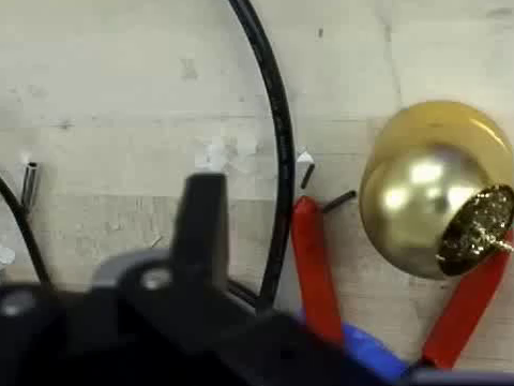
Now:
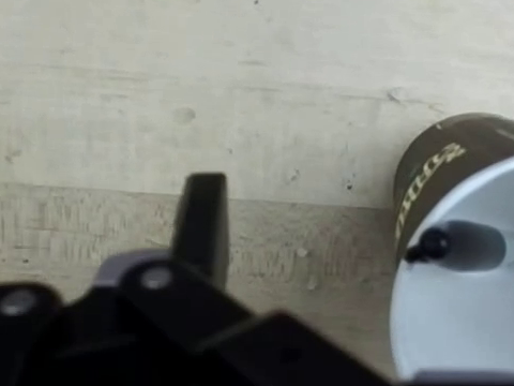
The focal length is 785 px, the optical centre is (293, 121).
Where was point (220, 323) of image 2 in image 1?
on the gripper
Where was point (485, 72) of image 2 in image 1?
out of view
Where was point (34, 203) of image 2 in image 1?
out of view
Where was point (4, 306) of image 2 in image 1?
on the gripper
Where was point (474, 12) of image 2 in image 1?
out of view
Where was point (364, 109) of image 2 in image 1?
out of view
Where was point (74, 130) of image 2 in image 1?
out of view
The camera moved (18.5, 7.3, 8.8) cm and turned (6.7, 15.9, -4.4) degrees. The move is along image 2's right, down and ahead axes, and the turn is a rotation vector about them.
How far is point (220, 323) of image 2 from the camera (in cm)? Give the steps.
Match in image 1: it moves with the camera, so can't triangulate
Depth by eye ~ 10.2 cm
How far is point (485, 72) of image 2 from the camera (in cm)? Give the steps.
Match in image 1: out of view, so can't triangulate
Depth by eye ~ 29.2 cm
